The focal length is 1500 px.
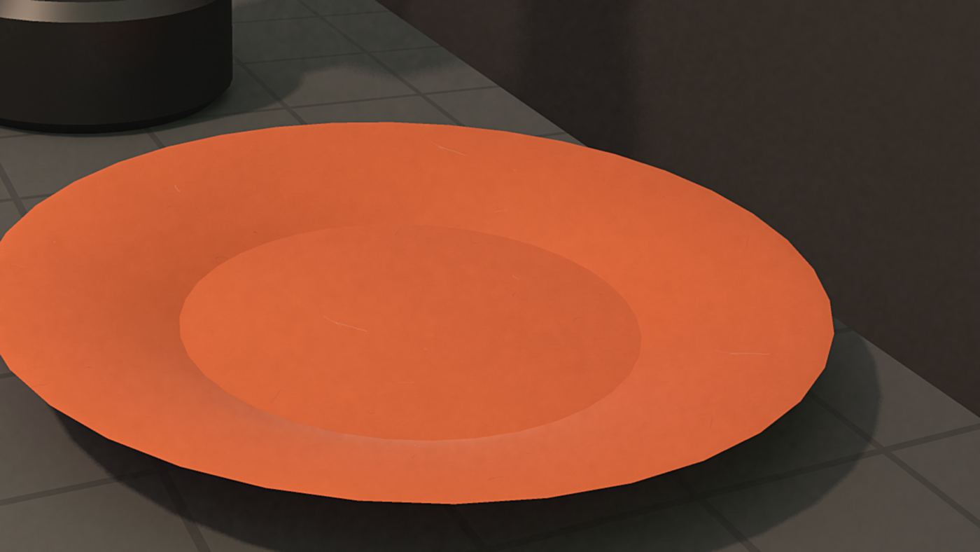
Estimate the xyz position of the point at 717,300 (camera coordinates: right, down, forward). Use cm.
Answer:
(4.6, 0.5, 30.1)

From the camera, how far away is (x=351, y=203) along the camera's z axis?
34.3cm

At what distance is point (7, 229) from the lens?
13.18 inches

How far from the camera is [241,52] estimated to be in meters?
0.460

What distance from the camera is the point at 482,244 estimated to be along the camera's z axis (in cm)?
33.4

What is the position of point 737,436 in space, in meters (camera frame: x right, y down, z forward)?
(0.040, 0.026, 0.245)

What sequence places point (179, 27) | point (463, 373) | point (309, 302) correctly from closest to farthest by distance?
point (463, 373), point (309, 302), point (179, 27)

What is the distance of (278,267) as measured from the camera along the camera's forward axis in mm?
317

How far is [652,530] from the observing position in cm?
24.6

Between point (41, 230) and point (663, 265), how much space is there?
12.8 centimetres

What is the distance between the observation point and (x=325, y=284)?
31.1 centimetres

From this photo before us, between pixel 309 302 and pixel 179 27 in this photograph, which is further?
pixel 179 27

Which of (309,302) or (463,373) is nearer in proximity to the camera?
(463,373)

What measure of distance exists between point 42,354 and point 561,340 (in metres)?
0.099

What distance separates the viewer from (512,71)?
0.629 meters

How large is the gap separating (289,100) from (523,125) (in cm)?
6.7

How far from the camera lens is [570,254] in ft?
1.085

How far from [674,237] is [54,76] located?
164 mm

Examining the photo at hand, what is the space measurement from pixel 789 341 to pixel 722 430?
39 millimetres

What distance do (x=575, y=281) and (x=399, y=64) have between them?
161mm

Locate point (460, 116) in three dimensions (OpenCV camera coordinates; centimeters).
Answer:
(-0.8, -4.5, 42.0)

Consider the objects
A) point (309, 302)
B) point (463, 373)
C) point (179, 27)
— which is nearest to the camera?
point (463, 373)
